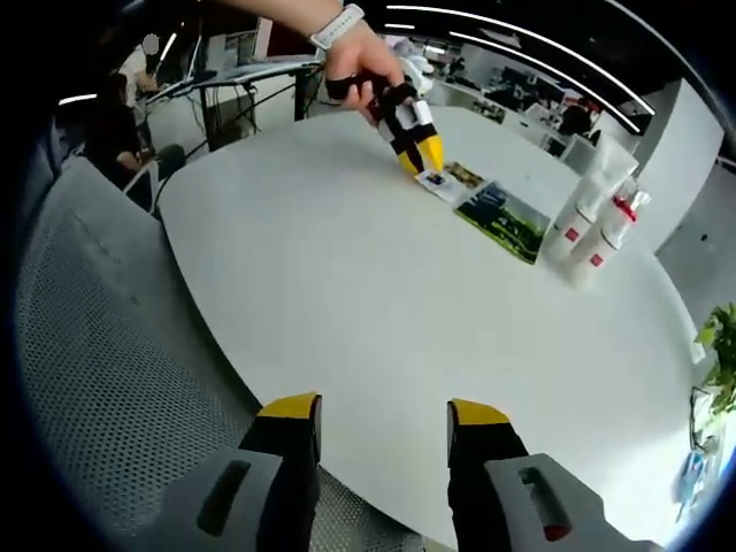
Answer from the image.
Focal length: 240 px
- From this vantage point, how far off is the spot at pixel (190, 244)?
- approximately 187 millimeters
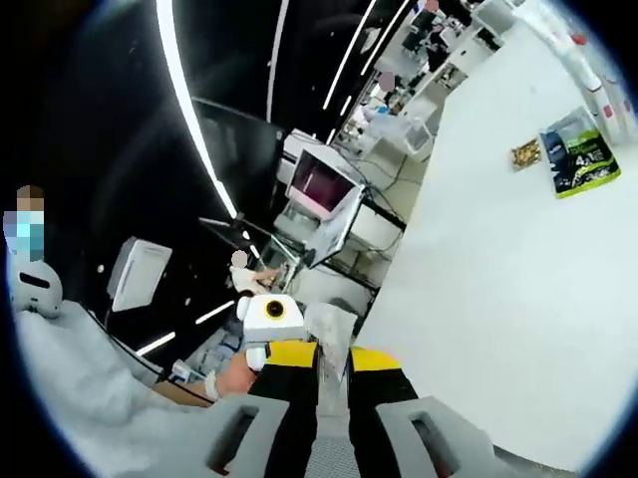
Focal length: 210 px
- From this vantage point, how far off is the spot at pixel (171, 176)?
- approximately 1909 millimeters
